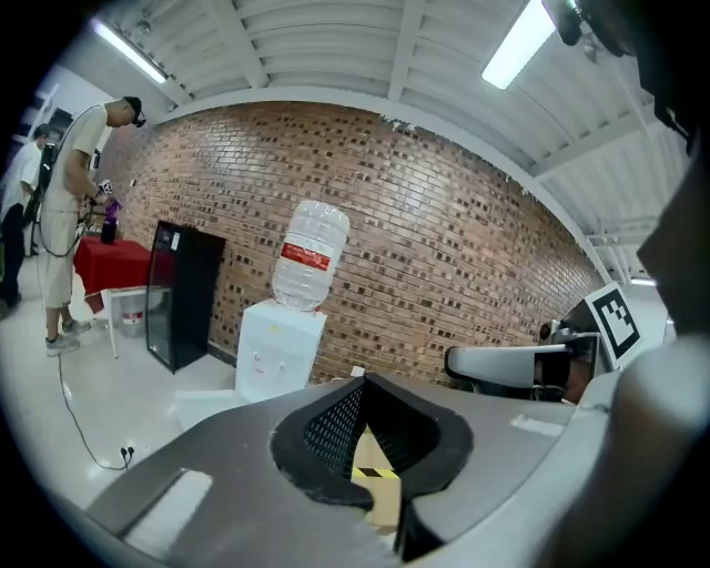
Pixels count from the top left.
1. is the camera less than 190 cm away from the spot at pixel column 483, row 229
yes
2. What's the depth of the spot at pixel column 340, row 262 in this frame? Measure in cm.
Roughly 110.9 cm.
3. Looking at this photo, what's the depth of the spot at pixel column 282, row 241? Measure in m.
1.094 m or so.
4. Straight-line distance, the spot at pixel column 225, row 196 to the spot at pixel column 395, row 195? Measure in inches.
roughly 52.6 in
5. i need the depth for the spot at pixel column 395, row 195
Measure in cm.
Estimated at 107.3 cm.
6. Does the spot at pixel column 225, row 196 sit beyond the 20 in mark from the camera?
yes
